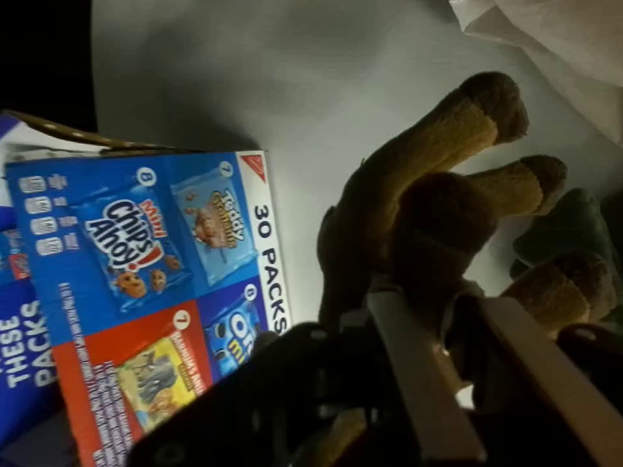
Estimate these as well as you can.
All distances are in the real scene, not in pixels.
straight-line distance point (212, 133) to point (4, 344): 11 inches
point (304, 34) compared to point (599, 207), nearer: point (599, 207)
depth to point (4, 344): 17 inches
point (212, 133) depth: 21 inches
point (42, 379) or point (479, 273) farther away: point (42, 379)
